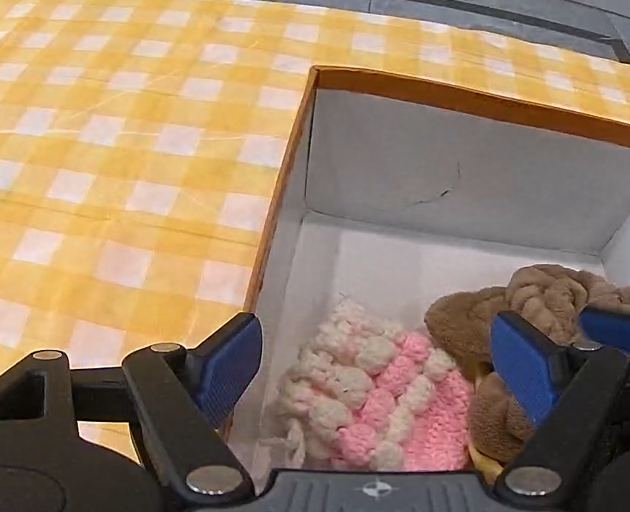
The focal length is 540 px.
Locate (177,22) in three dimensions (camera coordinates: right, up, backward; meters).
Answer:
(-0.135, 0.216, -0.470)

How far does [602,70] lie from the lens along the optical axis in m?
0.479

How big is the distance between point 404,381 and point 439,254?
0.404 ft

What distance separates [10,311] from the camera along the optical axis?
0.288 metres

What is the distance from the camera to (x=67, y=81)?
413 mm

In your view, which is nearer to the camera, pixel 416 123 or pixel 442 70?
pixel 416 123

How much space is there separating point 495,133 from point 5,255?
1.000 feet

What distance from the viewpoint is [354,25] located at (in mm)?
479

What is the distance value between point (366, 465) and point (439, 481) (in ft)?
0.504

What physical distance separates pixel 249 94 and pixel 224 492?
15.22 inches

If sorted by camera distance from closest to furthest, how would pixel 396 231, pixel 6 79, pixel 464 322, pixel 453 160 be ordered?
pixel 464 322
pixel 453 160
pixel 396 231
pixel 6 79

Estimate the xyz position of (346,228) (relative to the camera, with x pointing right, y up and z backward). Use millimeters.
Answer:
(20, 17, -341)

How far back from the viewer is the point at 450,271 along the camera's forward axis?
327 millimetres

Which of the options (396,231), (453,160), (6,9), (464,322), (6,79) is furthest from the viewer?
(6,9)

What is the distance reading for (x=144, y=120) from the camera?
390 mm

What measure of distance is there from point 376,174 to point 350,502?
263mm

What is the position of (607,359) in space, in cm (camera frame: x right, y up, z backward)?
(5.1, -2.0, -8.6)

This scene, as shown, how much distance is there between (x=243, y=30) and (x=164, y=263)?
0.258 metres

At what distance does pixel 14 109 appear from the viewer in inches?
15.34

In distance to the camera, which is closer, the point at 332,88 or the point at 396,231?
the point at 332,88

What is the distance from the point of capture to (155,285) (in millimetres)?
309

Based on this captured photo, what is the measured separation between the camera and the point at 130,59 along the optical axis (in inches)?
17.03
